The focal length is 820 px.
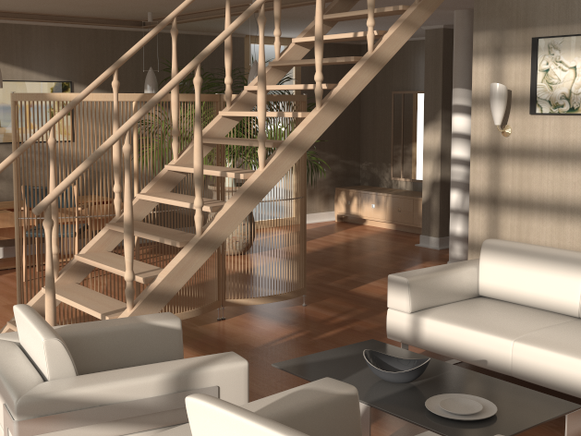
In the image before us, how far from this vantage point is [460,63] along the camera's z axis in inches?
286

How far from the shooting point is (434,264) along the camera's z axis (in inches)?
319

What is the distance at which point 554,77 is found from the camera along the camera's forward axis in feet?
16.8

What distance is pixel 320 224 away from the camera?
1077 cm

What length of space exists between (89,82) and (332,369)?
18.6 feet

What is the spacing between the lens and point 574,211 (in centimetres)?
511

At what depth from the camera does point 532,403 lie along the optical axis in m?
3.56

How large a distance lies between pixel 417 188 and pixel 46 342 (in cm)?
802

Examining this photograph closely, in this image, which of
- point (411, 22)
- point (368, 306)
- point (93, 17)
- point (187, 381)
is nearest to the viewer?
point (187, 381)

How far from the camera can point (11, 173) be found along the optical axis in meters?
8.25

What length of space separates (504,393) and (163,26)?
301 centimetres

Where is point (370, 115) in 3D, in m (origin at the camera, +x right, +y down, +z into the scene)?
(1.09, -1.40, 11.09)

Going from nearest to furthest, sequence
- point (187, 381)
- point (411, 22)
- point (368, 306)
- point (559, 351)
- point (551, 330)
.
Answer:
point (187, 381) → point (559, 351) → point (551, 330) → point (411, 22) → point (368, 306)

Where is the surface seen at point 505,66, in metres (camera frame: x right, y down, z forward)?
(1.42, -1.00, 5.39)

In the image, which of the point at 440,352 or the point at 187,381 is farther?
the point at 440,352

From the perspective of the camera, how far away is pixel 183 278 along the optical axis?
4.31 m

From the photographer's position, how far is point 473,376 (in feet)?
12.8

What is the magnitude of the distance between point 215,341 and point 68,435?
2.60 metres

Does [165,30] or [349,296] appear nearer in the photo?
[349,296]

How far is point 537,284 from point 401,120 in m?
6.08

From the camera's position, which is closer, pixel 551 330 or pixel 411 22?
pixel 551 330

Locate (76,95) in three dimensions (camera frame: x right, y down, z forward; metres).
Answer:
(-1.33, -0.76, 5.04)

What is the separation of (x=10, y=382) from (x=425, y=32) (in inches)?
271
